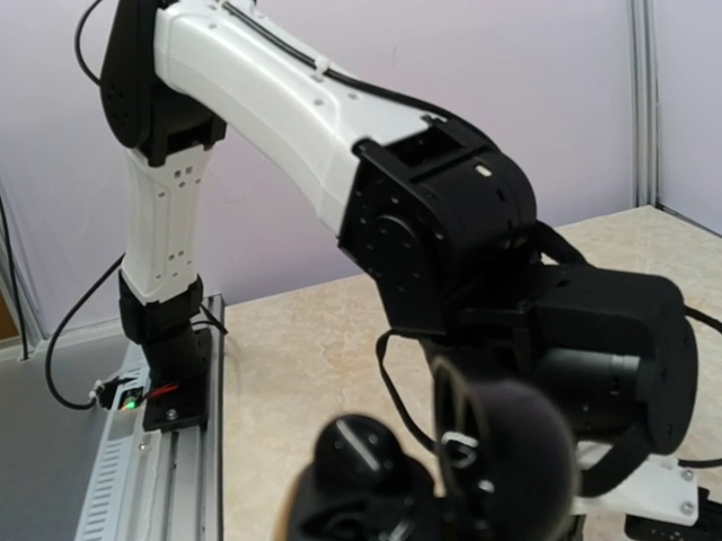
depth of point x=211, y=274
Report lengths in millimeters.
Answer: 853 mm.
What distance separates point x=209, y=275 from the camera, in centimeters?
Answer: 85.3 cm.
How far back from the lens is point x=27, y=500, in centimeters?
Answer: 48.9 cm.
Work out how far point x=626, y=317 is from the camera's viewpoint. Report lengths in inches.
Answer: 7.8 in.
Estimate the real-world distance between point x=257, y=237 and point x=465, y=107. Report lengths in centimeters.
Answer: 36.4 cm.
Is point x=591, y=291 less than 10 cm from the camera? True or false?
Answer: False.
